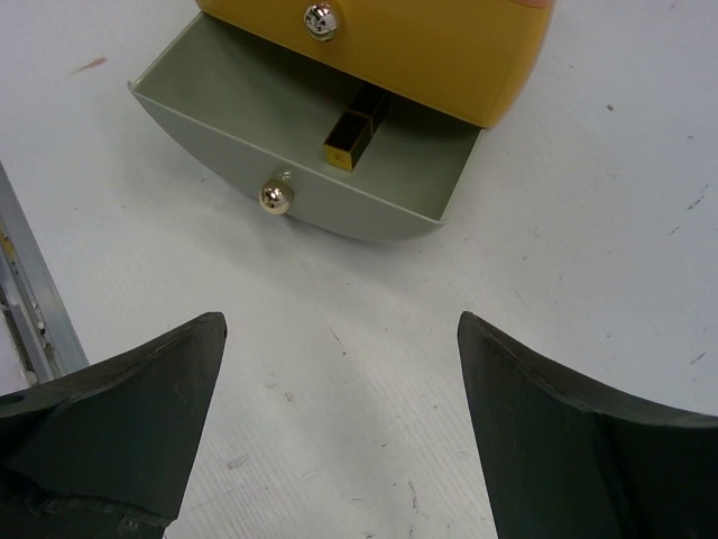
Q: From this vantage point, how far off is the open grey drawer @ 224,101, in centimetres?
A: 32.9 centimetres
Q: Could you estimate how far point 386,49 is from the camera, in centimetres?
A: 25.0 centimetres
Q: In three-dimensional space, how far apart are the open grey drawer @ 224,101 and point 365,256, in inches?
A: 6.2 inches
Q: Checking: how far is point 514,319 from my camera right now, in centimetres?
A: 32.3 centimetres
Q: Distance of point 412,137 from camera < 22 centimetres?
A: no
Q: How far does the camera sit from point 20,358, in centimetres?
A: 30.4 centimetres
